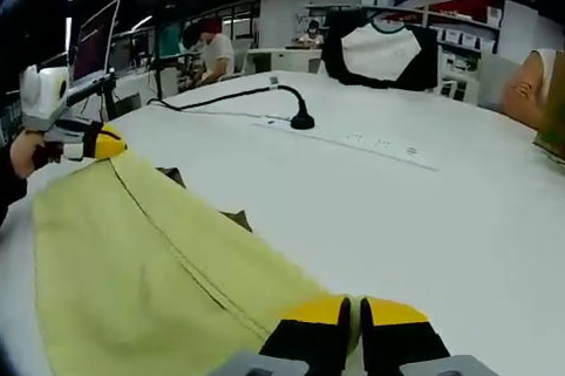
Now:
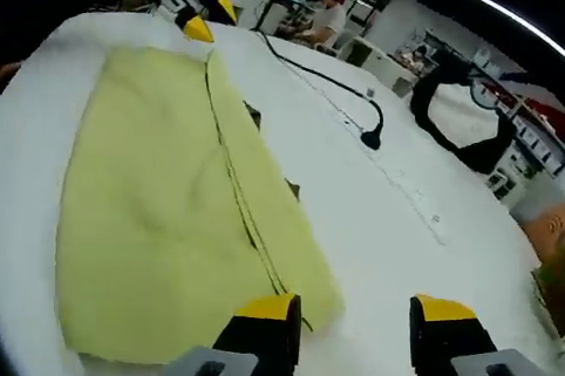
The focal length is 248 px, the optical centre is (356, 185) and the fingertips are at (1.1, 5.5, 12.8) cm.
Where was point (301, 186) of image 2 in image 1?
[247, 211]
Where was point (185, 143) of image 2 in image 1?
[120, 247]
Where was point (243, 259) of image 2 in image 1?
[215, 328]
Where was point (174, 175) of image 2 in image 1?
[123, 286]
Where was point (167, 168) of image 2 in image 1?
[114, 283]
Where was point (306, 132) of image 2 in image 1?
[234, 157]
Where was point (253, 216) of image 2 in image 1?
[210, 278]
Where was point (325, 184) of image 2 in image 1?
[275, 193]
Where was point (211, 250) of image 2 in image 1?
[188, 342]
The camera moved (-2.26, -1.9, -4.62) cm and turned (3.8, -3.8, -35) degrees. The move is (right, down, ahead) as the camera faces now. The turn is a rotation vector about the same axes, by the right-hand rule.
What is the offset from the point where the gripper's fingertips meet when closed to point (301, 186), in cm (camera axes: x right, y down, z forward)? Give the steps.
In image 1: (247, 211)
Lens distortion: too large to triangulate
Estimated depth ≈ 24.4 cm
Right of the camera = (x - centre x) · depth / focal length = (301 - 356) · 24.4 / 248 = -5.4 cm
Down from the camera = (y - centre y) · depth / focal length = (186 - 185) · 24.4 / 248 = 0.1 cm
From the fingertips = (right, down, depth) - fingertips = (-5.4, 0.1, 24.4) - (1.1, 5.5, 12.8) = (-6.5, -5.4, 11.6) cm
Is that point where the fingertips would close? no
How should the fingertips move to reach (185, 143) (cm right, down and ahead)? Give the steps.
In image 1: (120, 247)
Lens distortion: too large to triangulate
Estimated depth ≈ 18.4 cm
Right of the camera ≈ -15.4 cm
Down from the camera ≈ -3.8 cm
From the fingertips = (right, down, depth) - fingertips = (-15.4, -3.8, 18.4) - (1.1, 5.5, 12.8) = (-16.5, -9.3, 5.6) cm
Is that point where the fingertips would close? no
